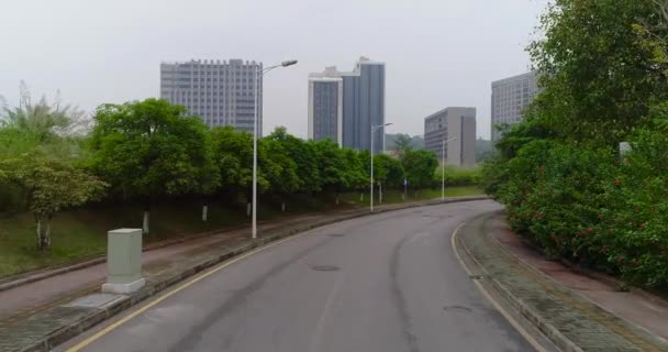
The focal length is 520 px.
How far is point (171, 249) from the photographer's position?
18.8m

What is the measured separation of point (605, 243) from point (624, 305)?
2571 millimetres

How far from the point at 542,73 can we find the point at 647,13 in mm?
4808

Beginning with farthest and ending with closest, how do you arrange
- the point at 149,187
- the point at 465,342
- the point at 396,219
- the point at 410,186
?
the point at 410,186, the point at 396,219, the point at 149,187, the point at 465,342

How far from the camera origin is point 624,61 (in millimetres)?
17578

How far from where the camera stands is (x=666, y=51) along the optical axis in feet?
49.6

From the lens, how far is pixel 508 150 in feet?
113

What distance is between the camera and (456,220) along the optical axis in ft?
119

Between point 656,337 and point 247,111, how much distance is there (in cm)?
6429

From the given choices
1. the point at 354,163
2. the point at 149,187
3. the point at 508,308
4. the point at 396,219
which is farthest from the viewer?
the point at 354,163

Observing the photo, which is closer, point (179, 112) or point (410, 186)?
point (179, 112)

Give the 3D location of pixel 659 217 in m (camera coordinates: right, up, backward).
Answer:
(6.32, -0.80, -10.02)

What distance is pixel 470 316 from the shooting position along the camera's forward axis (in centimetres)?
923

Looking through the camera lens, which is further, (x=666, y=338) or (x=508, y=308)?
(x=508, y=308)

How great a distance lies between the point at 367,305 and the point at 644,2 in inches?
551

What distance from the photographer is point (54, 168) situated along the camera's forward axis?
16281mm

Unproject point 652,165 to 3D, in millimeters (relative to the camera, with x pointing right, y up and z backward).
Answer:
(7328, 240, -11906)

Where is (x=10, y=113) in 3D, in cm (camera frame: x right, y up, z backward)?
(-1724, 331, -2753)

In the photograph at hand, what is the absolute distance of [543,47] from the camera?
20094mm

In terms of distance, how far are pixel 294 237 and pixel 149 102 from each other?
904 cm

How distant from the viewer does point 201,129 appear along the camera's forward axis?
21547 millimetres

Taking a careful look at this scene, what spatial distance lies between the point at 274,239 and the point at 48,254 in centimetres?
941

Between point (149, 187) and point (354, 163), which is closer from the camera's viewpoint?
point (149, 187)
